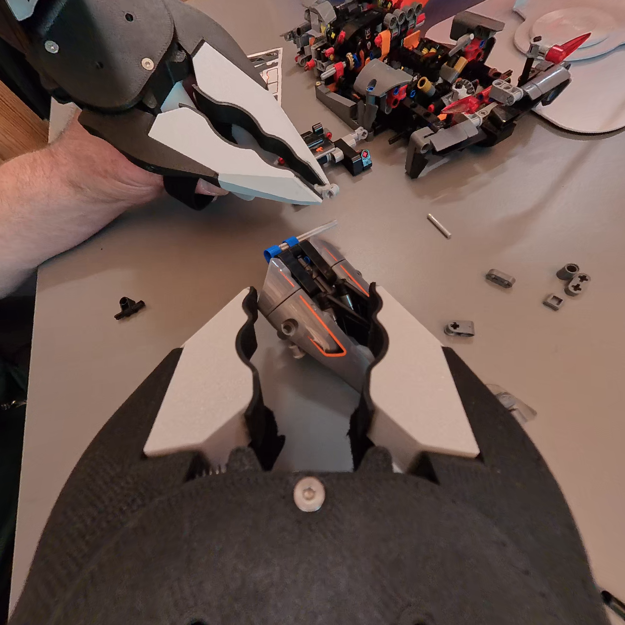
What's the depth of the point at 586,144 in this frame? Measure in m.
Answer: about 0.196 m
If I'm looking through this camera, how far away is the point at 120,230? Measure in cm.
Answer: about 25.6 cm
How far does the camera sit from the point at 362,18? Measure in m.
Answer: about 0.249 m
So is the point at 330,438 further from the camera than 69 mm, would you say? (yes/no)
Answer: yes
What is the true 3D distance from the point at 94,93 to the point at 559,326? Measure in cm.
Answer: about 28.0 cm
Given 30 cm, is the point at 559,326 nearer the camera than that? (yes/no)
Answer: yes
